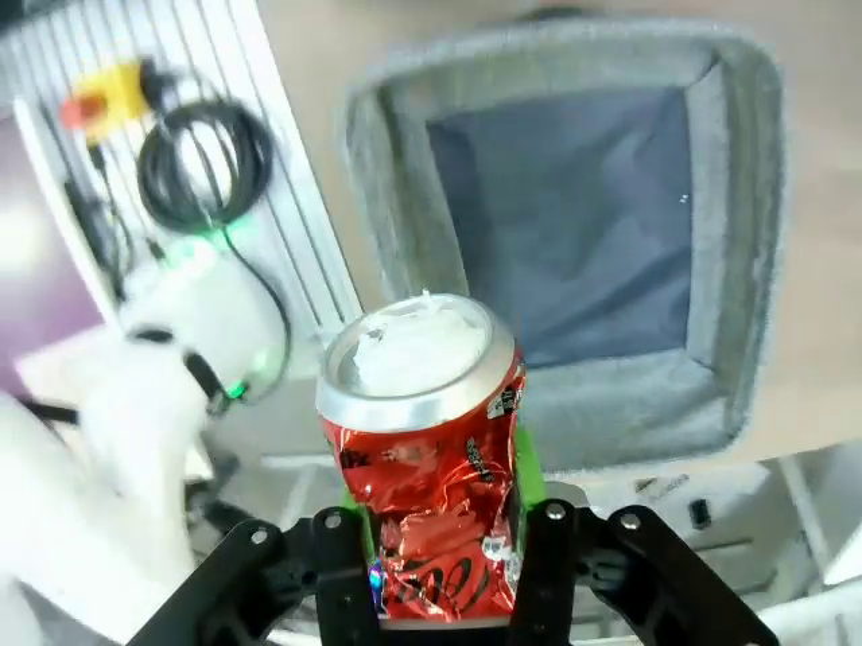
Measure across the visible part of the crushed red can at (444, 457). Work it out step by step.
True size: about 4.2 cm
Edges: (334, 453), (512, 461)
Size in pixels = sqrt((512 - 334)^2 + (461 - 453)^2) = 178 px
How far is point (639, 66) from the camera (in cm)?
23.4
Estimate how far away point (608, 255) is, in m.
0.32
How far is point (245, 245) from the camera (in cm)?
50.8
